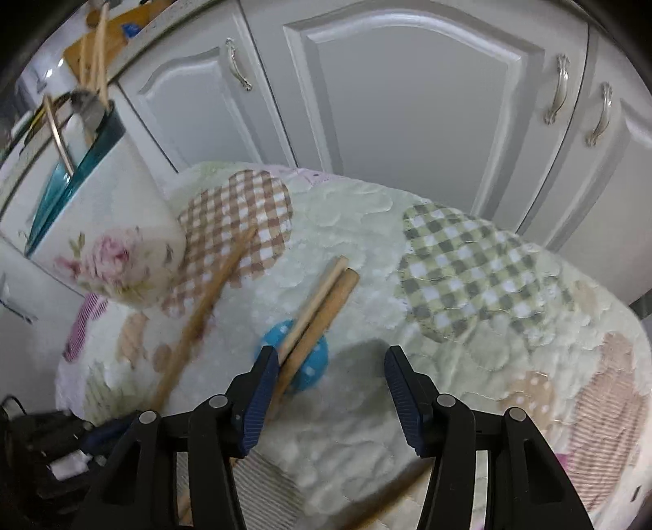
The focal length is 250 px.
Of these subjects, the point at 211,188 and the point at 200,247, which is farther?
the point at 211,188

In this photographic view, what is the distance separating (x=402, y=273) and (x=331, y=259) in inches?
1.71

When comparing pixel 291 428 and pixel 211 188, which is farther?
pixel 211 188

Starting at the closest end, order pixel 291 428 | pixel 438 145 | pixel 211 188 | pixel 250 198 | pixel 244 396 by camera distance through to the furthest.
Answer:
pixel 244 396, pixel 291 428, pixel 250 198, pixel 211 188, pixel 438 145

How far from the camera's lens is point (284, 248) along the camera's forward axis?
0.162m

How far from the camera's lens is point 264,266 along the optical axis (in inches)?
6.28

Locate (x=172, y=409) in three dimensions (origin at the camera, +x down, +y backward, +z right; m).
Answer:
(0.078, -0.126, -0.101)

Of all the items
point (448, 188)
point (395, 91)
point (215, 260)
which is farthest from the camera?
point (448, 188)

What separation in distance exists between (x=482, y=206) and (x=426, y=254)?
1.053 feet

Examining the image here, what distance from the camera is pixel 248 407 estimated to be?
7.4 centimetres

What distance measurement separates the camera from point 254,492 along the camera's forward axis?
0.099 metres

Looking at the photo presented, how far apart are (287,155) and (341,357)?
0.436 meters

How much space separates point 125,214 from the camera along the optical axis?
0.368ft

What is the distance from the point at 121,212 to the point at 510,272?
241 millimetres

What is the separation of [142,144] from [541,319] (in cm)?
84.4

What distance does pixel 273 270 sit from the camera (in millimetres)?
156

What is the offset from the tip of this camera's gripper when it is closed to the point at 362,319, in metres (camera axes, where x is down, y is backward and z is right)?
(-0.020, -0.003, 0.017)

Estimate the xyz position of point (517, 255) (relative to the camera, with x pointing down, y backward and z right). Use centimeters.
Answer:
(-2.2, -12.7, 12.2)

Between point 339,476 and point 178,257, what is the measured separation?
0.620 ft

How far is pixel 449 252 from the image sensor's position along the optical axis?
138 mm

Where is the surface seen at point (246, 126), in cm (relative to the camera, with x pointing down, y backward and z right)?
(-31.2, -39.1, -15.7)

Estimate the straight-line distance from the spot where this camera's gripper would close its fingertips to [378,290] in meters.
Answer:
0.046

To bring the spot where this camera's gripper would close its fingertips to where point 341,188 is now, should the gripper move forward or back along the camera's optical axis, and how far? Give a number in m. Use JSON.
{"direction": "forward", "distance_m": 0.048}

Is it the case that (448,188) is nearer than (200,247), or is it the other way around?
(200,247)

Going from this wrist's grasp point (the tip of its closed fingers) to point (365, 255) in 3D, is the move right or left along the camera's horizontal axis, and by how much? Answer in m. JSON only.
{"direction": "right", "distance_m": 0.021}

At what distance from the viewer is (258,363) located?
10.2cm

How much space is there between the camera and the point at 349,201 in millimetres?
170
